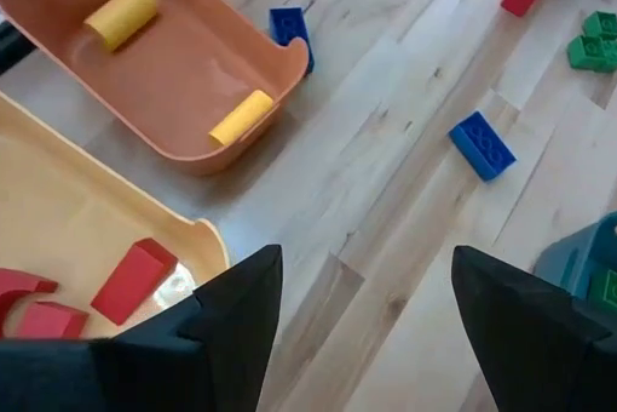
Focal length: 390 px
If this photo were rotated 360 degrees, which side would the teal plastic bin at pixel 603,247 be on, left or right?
right

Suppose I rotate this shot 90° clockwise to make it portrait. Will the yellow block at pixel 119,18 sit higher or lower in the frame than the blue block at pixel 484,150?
higher

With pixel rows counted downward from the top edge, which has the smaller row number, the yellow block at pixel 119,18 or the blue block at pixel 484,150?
the yellow block

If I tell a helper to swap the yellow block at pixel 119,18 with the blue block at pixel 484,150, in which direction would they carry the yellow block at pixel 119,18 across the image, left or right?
right

